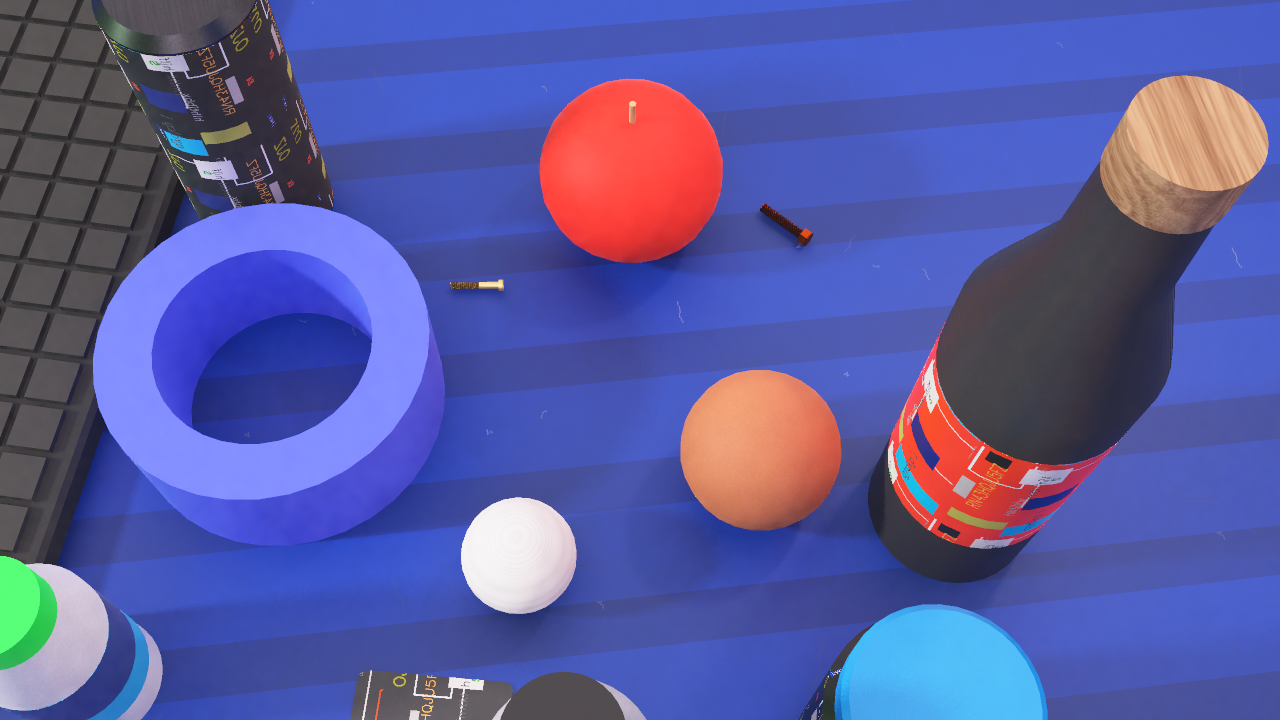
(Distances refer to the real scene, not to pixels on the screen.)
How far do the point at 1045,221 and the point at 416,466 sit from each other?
10.79 inches

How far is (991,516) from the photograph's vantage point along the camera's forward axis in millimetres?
411

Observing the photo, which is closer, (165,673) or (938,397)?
(938,397)

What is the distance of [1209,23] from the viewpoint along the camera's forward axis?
1.938 feet

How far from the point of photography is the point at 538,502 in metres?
0.45

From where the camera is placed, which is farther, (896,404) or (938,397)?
(896,404)

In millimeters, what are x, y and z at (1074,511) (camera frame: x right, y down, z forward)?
(161, 56, 487)

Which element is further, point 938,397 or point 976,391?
point 938,397

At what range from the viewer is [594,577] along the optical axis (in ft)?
1.55

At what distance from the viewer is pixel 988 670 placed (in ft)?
1.18

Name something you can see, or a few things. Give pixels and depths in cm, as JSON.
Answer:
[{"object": "bottle", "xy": [1061, 339], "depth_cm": 33.1}]

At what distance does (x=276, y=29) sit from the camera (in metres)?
0.45

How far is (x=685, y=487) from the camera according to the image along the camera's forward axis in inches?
19.21

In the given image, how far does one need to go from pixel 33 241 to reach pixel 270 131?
0.12 metres

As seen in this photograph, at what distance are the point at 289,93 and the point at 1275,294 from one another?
39.1 cm

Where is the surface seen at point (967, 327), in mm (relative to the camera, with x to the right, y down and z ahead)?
(89, -9, 357)

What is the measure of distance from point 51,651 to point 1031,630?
322 millimetres

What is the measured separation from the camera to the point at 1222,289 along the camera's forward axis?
0.53m
